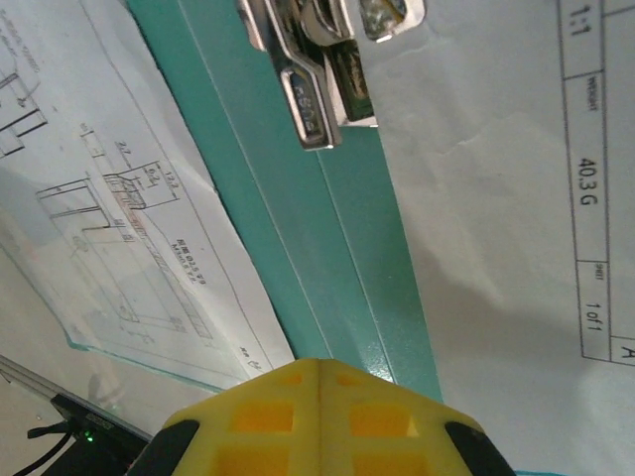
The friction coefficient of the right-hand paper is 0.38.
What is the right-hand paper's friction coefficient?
0.38
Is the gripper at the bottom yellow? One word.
Yes
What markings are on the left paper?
Technical line drawings
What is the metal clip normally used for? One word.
Holding
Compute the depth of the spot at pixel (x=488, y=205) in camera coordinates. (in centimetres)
7.3
